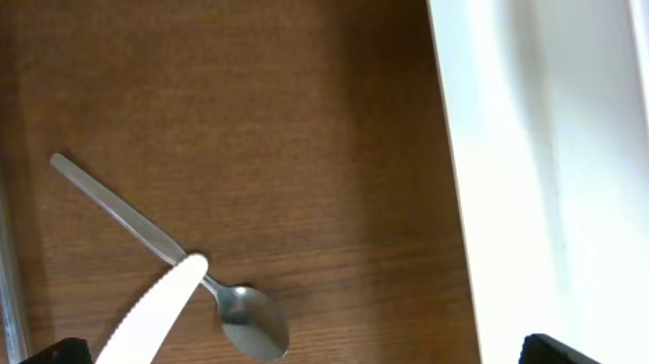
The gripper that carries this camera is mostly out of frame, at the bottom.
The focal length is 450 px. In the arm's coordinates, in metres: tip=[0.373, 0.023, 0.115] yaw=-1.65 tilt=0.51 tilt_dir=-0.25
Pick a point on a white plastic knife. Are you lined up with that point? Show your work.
White plastic knife: pixel (128, 355)
Where the gripper would land: (281, 283)
Offset right in the picture ≈ -0.071 m
Offset up in the picture ≈ -0.033 m
Picture right, in the arm's axes = (cos(yaw), sin(yaw)) = (cos(-1.65), sin(-1.65)) = (-0.079, -0.997)
Picture up, in the arm's axes = (-sin(yaw), cos(yaw)) = (0.997, -0.079)
Move = offset right × picture right + offset up × picture up = -0.071 × (-0.079, -0.997) + (-0.033) × (0.997, -0.079) = (-0.027, 0.073) m
Goal = tip + move = (0.373, 0.023) + (-0.027, 0.073) = (0.346, 0.096) m
Length of the move = √((-0.027)² + 0.073²) = 0.078 m
Lined up (within 0.02 m)? 0.078 ≥ 0.02, so no
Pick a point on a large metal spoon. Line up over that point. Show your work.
Large metal spoon: pixel (253, 320)
Where the gripper would land: (281, 283)
Offset right in the picture ≈ -0.013 m
Offset up in the picture ≈ -0.016 m
Picture right, in the arm's axes = (cos(yaw), sin(yaw)) = (cos(-1.65), sin(-1.65)) = (-0.079, -0.997)
Picture up, in the arm's axes = (-sin(yaw), cos(yaw)) = (0.997, -0.079)
Move = offset right × picture right + offset up × picture up = -0.013 × (-0.079, -0.997) + (-0.016) × (0.997, -0.079) = (-0.015, 0.014) m
Goal = tip + move = (0.373, 0.023) + (-0.015, 0.014) = (0.358, 0.037) m
Length of the move = √((-0.015)² + 0.014²) = 0.021 m
Already lined up (within 0.02 m)? 0.021 ≥ 0.02, so no
